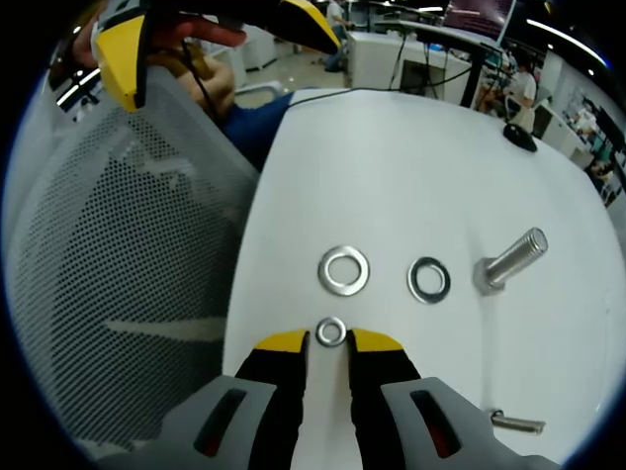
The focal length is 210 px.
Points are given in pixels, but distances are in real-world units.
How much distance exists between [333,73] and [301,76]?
0.55 metres

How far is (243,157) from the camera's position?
0.689 ft

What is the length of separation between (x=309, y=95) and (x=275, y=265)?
12.71 inches

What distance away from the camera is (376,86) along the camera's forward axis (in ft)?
5.28

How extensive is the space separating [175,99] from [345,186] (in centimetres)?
18.2

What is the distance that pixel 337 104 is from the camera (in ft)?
0.94

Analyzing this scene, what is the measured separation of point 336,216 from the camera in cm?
16.9

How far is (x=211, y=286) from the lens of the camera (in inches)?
6.79

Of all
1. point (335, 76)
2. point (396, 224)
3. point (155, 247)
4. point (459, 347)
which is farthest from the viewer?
point (335, 76)

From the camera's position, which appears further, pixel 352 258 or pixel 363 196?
pixel 363 196

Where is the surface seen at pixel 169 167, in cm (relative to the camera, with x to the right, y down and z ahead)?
(-12.0, -5.6, 13.9)

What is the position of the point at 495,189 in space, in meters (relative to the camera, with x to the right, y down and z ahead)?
(0.217, -0.056, 0.174)

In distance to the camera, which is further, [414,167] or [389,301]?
[414,167]

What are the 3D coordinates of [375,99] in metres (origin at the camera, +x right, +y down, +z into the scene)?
(0.105, -0.236, 0.297)

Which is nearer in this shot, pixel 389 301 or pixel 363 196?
pixel 389 301

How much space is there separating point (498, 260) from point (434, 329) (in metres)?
0.07

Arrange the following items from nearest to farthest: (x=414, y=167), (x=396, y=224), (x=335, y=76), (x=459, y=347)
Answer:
(x=459, y=347) → (x=396, y=224) → (x=414, y=167) → (x=335, y=76)

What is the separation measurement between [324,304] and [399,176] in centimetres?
14.1

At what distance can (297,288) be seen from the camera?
0.14 metres

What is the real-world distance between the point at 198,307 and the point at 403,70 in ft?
7.69

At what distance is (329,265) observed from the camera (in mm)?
147

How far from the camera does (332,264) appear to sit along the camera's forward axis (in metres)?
0.15

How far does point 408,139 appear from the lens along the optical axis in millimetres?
225
